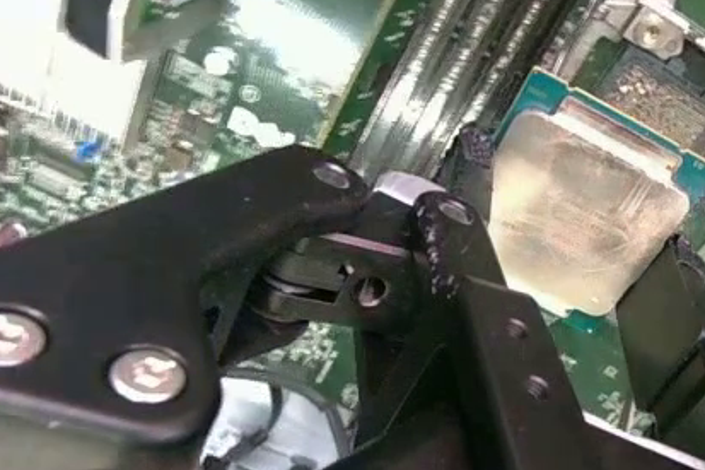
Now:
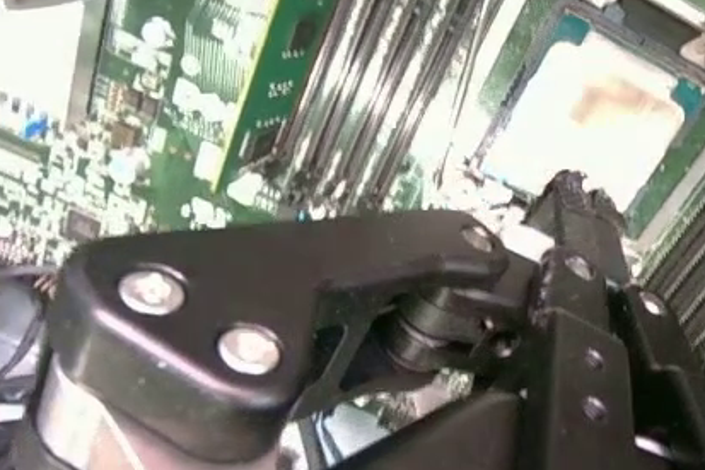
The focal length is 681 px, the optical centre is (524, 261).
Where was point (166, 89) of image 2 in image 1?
[223, 115]
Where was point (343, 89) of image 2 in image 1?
[406, 124]
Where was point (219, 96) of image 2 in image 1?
[278, 125]
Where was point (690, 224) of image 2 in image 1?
out of view
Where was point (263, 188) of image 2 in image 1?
hidden
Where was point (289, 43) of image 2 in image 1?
[368, 86]
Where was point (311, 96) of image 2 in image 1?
[371, 128]
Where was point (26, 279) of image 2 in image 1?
hidden
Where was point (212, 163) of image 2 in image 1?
hidden
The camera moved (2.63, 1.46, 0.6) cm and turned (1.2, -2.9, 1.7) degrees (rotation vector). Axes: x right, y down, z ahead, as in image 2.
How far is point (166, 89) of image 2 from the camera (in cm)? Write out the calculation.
Same point in image 1: (223, 115)
Lens distortion: small
Without the rotation = (223, 115) rotated by (-1.2, 2.9, -1.7) degrees = (261, 141)
Shift in x = 261 − 166 = 95 px
Pixels from centre = 261 − 524 = -263 px
Depth = (focal length × move right − pixels from centre × move ahead) / shift = (681 × 2.63 − (-263) × 0.6) / 95 = (1791.03 − (-157.8)) / 95 = 1948.83 / 95 = 20.5 cm
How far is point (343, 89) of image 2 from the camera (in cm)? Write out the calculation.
Same point in image 1: (406, 124)
Lens distortion: small
Without the rotation = (406, 124) rotated by (-1.2, 2.9, -1.7) degrees = (438, 143)
Shift in x = 438 − 343 = 95 px
Pixels from centre = 438 − 524 = -86 px
Depth = (focal length × move right − pixels from centre × move ahead) / shift = (681 × 2.63 − (-86) × 0.6) / 95 = (1791.03 − (-51.6)) / 95 = 1842.63 / 95 = 19.4 cm
